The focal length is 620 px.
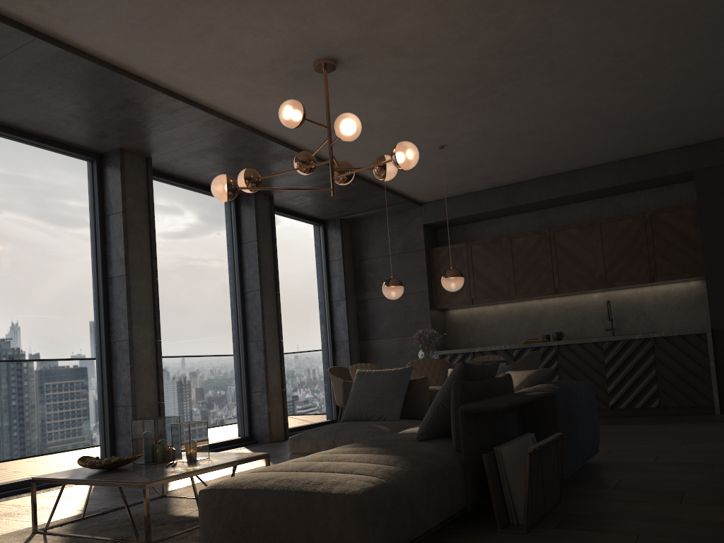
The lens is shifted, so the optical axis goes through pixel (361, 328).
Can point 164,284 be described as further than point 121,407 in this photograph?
Yes

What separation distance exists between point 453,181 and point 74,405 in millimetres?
5063

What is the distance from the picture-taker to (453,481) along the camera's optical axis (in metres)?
2.84

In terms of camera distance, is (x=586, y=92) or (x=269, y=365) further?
(x=269, y=365)

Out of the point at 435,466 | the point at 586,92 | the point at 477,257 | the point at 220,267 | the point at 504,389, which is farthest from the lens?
the point at 477,257

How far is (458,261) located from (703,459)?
4900 millimetres

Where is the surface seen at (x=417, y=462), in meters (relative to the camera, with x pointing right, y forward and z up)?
(0.24, 2.75, -0.59)

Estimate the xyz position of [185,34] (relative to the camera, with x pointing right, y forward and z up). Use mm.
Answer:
(-1160, 4105, 1936)

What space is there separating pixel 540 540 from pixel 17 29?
13.6ft

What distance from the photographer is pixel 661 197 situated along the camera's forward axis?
7703mm

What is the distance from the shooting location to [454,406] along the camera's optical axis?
3.09 meters

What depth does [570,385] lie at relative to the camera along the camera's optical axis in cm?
403

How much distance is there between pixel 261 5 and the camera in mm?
3845

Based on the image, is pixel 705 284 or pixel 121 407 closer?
pixel 121 407

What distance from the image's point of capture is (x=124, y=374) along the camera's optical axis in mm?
5739

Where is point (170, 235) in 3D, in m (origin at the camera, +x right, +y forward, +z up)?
(-2.05, 6.67, 0.99)

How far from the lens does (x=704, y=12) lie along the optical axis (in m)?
4.30

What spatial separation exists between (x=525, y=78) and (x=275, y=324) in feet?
13.2

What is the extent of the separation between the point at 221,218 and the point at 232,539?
5.46 metres

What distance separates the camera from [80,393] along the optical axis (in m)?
5.58

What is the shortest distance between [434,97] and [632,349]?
3.91m

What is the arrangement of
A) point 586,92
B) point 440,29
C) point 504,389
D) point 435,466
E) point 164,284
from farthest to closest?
1. point 164,284
2. point 586,92
3. point 440,29
4. point 504,389
5. point 435,466

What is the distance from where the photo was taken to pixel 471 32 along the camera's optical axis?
435 centimetres
